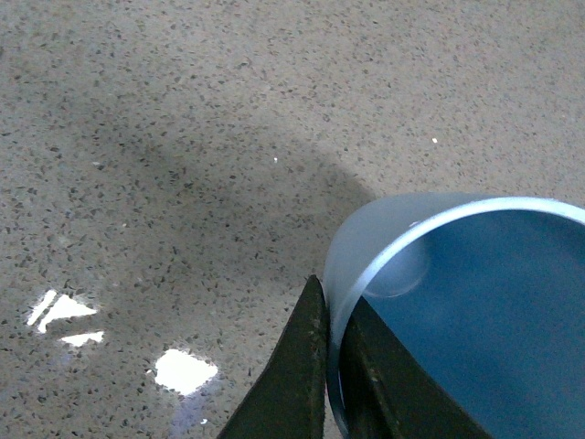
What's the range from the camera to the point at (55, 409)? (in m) 0.150 m.
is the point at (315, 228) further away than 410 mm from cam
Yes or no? No
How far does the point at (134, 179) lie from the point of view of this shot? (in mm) That's 166 mm.
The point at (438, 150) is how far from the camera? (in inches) The camera is 9.5 in from the point at (438, 150).
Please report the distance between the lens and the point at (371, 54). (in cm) 22.4 cm or so.
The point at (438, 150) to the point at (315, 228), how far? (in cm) About 10.6 cm apart.
